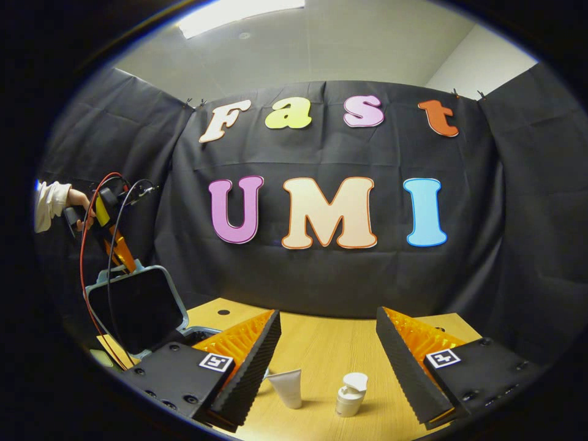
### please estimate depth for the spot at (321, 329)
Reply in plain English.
It's roughly 63 centimeters from the lens.

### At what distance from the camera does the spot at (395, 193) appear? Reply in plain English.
Estimated at 69 centimeters.

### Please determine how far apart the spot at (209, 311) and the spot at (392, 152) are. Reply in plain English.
About 116 centimeters, straight-line.

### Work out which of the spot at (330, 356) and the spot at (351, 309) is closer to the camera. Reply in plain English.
Pretty sure it's the spot at (330, 356).

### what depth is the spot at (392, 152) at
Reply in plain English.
Somewhere near 72 centimeters.

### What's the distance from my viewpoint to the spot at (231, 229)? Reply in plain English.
83 centimeters.

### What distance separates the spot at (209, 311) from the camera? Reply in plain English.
The spot at (209, 311) sits about 76 centimeters away.

